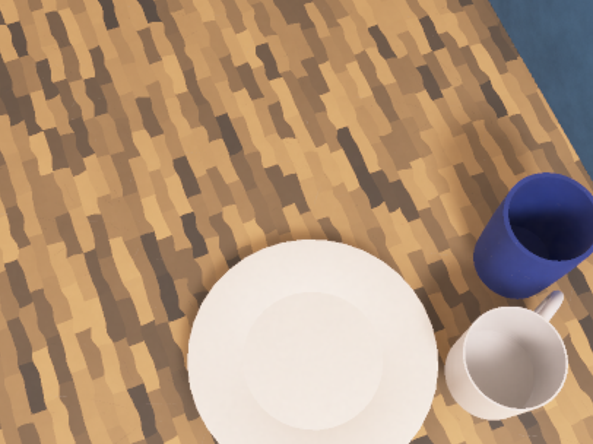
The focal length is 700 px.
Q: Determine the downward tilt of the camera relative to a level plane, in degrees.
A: 66 deg.
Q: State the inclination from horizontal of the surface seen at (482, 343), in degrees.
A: 0 deg.
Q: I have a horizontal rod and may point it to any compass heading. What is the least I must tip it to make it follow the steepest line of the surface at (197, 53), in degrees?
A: 0 deg.
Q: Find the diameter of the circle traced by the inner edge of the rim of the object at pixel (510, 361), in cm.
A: 8 centimeters.
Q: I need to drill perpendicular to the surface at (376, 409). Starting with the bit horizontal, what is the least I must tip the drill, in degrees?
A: 69 deg.
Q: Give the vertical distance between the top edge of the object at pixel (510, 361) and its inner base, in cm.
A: 6 centimeters.
